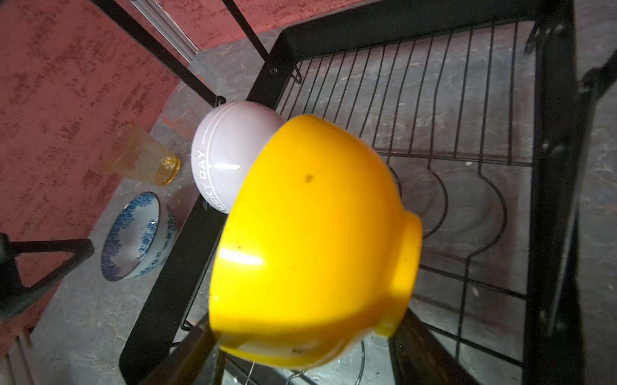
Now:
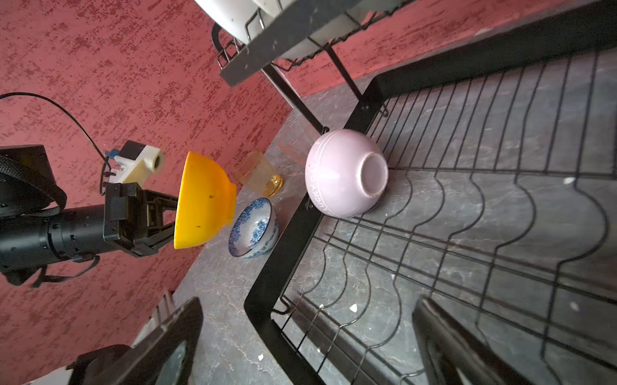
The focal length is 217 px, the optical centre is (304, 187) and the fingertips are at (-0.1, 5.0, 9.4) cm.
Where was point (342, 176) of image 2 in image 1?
[243, 168]
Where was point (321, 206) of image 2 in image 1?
[221, 209]
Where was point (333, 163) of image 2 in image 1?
[229, 151]
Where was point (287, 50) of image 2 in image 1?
out of view
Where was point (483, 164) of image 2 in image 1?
[398, 143]
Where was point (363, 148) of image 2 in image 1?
[268, 127]
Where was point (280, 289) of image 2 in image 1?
[180, 317]
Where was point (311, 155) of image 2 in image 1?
[196, 141]
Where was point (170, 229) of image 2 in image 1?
out of view
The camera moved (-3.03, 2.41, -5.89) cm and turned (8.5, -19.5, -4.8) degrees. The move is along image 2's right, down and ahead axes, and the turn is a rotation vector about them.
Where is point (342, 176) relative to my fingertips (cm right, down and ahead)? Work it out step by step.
In image 1: (243, 168)
Lens distortion: small
Corrected for the turn = (243, 168) rotated by (-8.5, 19.5, 4.8) degrees = (319, 199)
Disparity in x = 319 - 342 = -23 px
Pixels from centre = 319 - 304 = 15 px
Depth = (focal length × move right - pixels from centre × move ahead) / disparity = (217 × (-3.03) - 15 × (-5.89)) / (-23) = (-657.51 - (-88.35)) / (-23) = -569.16 / (-23) = 24.7 cm
Right of the camera ≈ 4.4 cm
Down from the camera ≈ -1.1 cm
From the fingertips = (right, down, depth) - fingertips = (4.4, -1.1, 24.7) - (-0.1, 5.0, 9.4) = (4.5, -6.1, 15.3) cm
Is that point where the fingertips would close? no
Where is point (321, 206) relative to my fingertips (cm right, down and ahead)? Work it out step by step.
In image 1: (221, 209)
Lens distortion: small
Corrected for the turn = (221, 209) rotated by (-8.5, 19.5, 4.8) degrees = (295, 236)
Disparity in y = 236 - 206 = 30 px
Pixels from centre = 236 - 187 = 49 px
Depth = (focal length × move down - pixels from centre × move ahead) / disparity = (217 × 2.41 - 49 × (-5.89)) / 30 = (522.97 - (-288.61)) / 30 = 811.58 / 30 = 27.1 cm
Right of the camera = (x - centre x) × depth / focal length = (321 - 304) × 27.1 / 217 = 2.1 cm
Down from the camera = (y - centre y) × depth / focal length = (206 - 187) × 27.1 / 217 = 2.4 cm
From the fingertips = (right, down, depth) - fingertips = (2.1, 2.4, 27.1) - (-0.1, 5.0, 9.4) = (2.2, -2.6, 17.7) cm
Is that point where the fingertips would close? no
